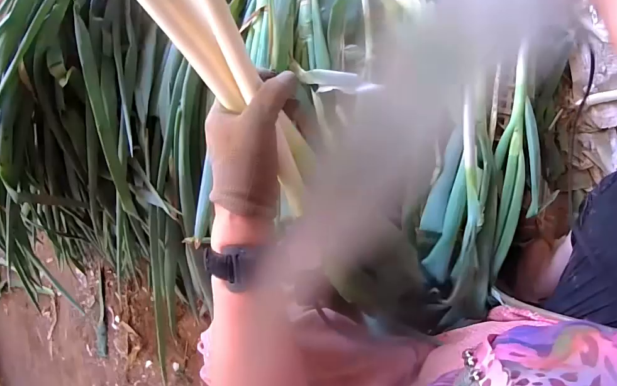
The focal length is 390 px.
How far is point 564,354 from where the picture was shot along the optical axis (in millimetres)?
218

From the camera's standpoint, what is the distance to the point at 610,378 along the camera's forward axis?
164 millimetres

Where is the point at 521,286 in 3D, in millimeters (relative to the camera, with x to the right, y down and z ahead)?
(459, 211, 738)

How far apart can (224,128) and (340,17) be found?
376mm

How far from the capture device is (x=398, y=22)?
57.2 centimetres

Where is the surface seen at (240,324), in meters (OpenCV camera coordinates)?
(-0.058, 0.105, 0.297)

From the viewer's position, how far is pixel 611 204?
15.37 inches

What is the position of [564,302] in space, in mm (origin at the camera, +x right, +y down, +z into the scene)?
(351, 159, 440)

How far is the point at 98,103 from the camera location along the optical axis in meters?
0.525

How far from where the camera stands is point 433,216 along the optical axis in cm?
54.2

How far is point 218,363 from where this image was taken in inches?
11.93

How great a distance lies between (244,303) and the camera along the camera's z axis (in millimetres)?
299

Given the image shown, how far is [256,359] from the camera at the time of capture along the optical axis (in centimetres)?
29.6
